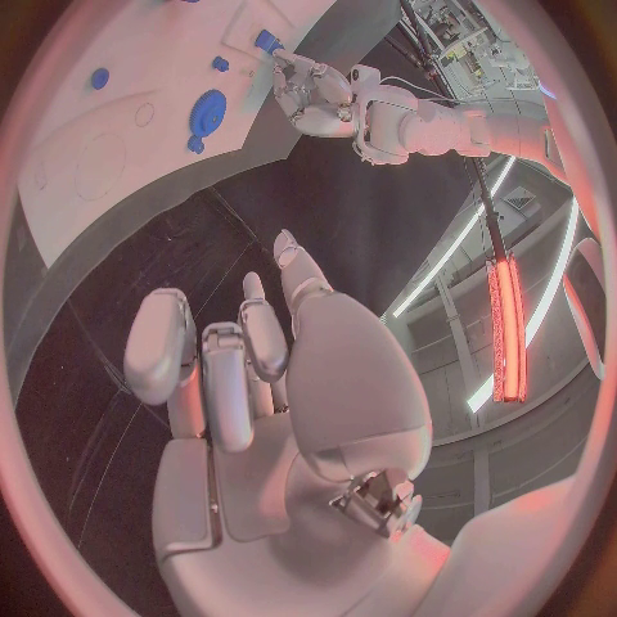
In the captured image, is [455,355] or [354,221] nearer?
[354,221]

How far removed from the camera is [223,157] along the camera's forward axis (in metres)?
0.31

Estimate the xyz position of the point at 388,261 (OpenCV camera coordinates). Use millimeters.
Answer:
(657, -286, 1216)

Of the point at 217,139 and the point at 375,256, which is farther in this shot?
the point at 375,256

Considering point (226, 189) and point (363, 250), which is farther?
point (363, 250)

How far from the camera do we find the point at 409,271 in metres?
1.26

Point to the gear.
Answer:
[205,115]

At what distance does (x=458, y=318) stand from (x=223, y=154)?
280.0cm

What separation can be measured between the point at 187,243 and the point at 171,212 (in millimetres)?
167

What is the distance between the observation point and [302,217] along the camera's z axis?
1.04 meters

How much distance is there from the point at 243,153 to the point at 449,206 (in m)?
1.47

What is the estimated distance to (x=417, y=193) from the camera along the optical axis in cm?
95.5

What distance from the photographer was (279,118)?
14.54 inches

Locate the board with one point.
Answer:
(77, 169)

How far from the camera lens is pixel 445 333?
85.55 inches

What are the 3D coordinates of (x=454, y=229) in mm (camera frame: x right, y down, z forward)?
(2591, -1080, 2184)

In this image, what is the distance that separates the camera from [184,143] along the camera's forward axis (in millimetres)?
184

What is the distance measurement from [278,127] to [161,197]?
1.225 feet

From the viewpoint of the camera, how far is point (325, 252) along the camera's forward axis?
116.8 centimetres
